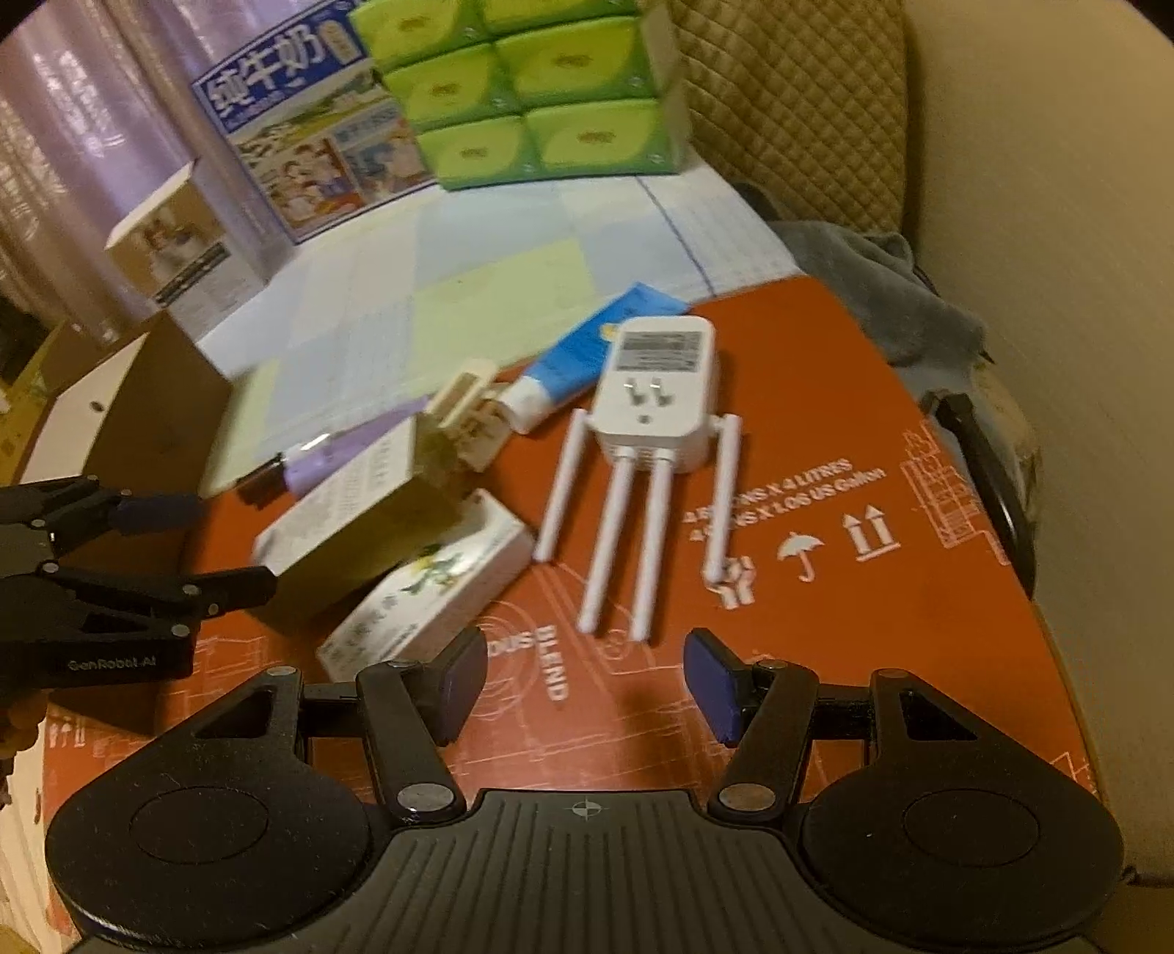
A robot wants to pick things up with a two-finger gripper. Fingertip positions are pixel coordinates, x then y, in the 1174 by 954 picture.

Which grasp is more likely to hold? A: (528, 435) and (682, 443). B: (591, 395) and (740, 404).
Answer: B

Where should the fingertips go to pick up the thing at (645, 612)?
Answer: [[588, 451], [750, 462]]

